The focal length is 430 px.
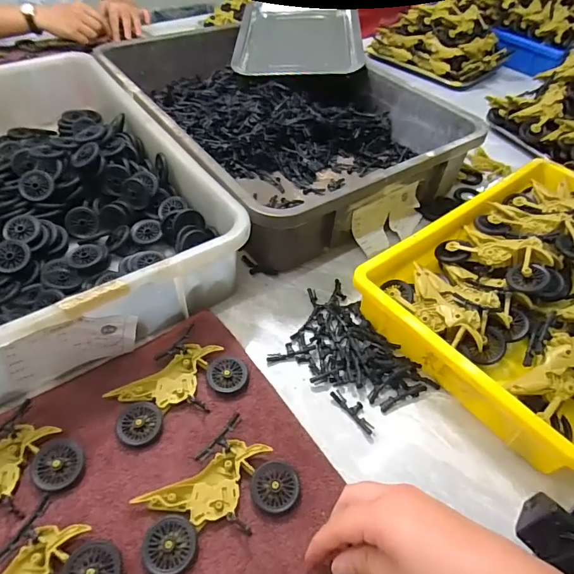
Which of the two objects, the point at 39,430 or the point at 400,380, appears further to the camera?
the point at 400,380

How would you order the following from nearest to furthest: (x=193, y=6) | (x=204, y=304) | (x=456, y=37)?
(x=204, y=304)
(x=456, y=37)
(x=193, y=6)

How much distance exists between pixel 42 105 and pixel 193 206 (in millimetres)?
399

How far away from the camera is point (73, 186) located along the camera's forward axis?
52.2 cm

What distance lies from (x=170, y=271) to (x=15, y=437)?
0.596ft

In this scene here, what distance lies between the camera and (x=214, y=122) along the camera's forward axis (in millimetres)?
630

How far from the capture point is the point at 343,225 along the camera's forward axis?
0.50m

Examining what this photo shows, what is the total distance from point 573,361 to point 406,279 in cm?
16.8

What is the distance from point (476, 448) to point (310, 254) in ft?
0.87

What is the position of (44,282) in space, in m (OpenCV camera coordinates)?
(-0.252, -0.004, 0.443)

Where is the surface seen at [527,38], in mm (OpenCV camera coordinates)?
(496, -513, 881)

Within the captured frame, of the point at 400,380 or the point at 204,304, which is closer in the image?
the point at 400,380

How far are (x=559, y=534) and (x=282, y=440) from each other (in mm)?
199

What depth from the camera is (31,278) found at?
456mm

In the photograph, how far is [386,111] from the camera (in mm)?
669

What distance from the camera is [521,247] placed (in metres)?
0.43

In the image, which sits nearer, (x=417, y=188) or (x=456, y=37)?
(x=417, y=188)

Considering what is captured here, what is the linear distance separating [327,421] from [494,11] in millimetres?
970

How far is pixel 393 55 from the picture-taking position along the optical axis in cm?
89.4

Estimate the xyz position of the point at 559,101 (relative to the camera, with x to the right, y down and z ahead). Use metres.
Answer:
(0.425, -0.290, 0.667)

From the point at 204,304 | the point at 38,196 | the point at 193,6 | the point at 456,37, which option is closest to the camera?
the point at 204,304

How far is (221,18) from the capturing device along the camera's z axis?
1.00 metres

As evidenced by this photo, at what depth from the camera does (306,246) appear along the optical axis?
1.650ft
